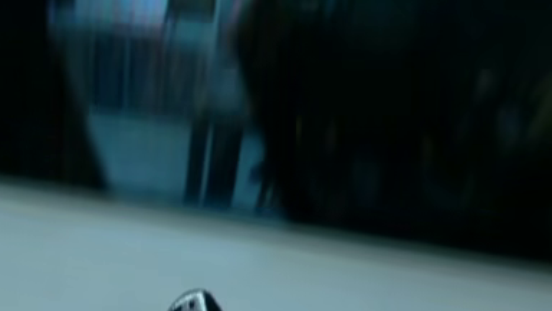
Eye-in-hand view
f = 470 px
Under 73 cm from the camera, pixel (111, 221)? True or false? True.
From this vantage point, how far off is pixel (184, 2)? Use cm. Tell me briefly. Maybe 48.8 cm.
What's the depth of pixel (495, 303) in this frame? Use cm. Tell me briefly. Close to 52.7 cm.
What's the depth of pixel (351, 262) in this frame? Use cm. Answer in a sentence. The camera is 53.1 cm from pixel (351, 262).
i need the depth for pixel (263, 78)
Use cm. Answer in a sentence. Its depth is about 50.6 cm.
